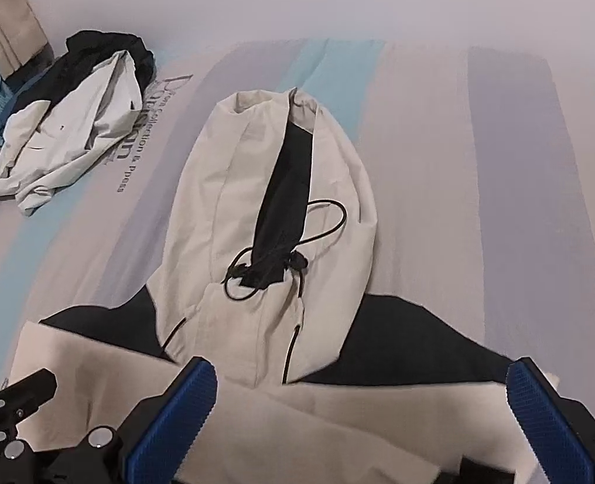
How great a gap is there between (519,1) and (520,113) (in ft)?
0.836

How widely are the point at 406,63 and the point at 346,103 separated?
0.458 feet

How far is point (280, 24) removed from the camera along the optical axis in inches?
23.88

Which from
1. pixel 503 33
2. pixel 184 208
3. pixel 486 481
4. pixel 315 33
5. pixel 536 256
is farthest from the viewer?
pixel 315 33

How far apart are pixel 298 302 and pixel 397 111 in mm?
307

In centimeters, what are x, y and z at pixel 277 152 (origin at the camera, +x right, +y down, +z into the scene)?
(-2.3, -9.6, 37.7)

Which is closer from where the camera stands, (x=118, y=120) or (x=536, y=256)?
(x=536, y=256)

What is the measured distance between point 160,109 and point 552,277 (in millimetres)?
613

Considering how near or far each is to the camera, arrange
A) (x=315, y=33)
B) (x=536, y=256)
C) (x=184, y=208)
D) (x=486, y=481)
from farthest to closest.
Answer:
(x=315, y=33) > (x=184, y=208) > (x=536, y=256) > (x=486, y=481)

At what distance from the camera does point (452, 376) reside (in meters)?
0.244

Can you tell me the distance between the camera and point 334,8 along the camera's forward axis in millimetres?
560

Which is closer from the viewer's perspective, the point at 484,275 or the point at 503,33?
the point at 484,275

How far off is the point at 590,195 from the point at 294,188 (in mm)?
356

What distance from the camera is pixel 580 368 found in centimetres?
22.9

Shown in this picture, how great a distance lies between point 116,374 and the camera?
0.898 ft

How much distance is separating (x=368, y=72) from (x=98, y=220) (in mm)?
458

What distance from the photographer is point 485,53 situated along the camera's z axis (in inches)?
19.48

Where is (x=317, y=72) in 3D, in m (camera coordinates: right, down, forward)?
(0.022, -0.273, 0.536)

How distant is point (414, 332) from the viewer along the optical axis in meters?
0.265

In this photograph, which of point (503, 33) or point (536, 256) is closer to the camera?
point (536, 256)

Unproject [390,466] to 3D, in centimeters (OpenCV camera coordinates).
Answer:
(5.4, 14.3, 19.2)

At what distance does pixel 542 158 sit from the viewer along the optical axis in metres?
0.370

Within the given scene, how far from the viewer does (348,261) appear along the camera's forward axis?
0.953ft
